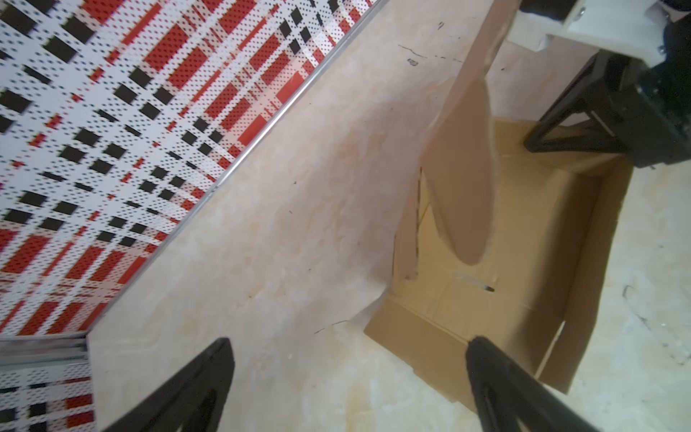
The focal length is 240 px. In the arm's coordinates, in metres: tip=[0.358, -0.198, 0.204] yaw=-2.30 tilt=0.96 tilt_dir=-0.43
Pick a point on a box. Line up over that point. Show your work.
Box: at (519, 261)
Going straight down, the gripper lands at: (418, 341)
Gap right in the image ≈ 0.108 m
Gap up in the image ≈ 0.067 m
Image right, in the arm's axes = (cos(yaw), sin(yaw)) = (cos(-2.30), sin(-2.30)) = (-0.666, -0.746)
Image up, in the arm's axes = (-sin(yaw), cos(yaw)) = (0.746, -0.666)
Move = gap right · image right + gap up · image up = 0.108 · (-0.666, -0.746) + 0.067 · (0.746, -0.666) = (-0.022, -0.125) m
New position = tip + move = (0.358, -0.198) + (-0.022, -0.125) = (0.336, -0.323) m
Length of the move = √((-0.022)² + (-0.125)²) = 0.127 m
Lined up already (within 0.02 m)? 0.127 ≥ 0.02, so no
